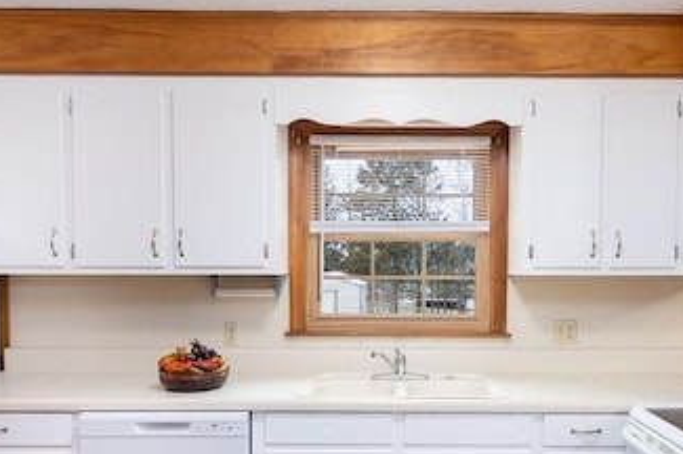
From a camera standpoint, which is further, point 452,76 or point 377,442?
point 452,76

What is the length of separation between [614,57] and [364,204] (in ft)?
4.07

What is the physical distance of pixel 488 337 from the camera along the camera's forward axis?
2845mm

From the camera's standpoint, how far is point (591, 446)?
2.15 metres

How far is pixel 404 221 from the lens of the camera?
2966 millimetres

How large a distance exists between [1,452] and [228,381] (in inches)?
33.4

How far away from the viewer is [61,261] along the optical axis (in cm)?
271

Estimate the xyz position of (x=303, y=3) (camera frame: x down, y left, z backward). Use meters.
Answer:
(-0.87, 0.14, -2.63)

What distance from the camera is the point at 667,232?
2557 mm

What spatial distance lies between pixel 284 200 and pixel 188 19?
2.70 feet

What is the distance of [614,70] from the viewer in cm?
261

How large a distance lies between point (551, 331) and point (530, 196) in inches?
26.7

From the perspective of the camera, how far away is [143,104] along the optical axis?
2.73 m

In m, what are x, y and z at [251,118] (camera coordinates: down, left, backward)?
(-0.43, 0.36, -2.71)

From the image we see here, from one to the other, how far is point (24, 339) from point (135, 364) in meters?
0.54

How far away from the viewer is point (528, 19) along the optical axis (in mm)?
2635

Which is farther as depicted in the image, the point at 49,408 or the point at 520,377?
the point at 520,377

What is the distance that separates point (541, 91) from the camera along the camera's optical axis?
2.64 meters

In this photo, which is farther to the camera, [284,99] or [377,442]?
[284,99]

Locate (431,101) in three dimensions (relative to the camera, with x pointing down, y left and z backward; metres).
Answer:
(-0.51, -0.38, -2.67)

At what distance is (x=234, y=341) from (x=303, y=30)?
140 centimetres
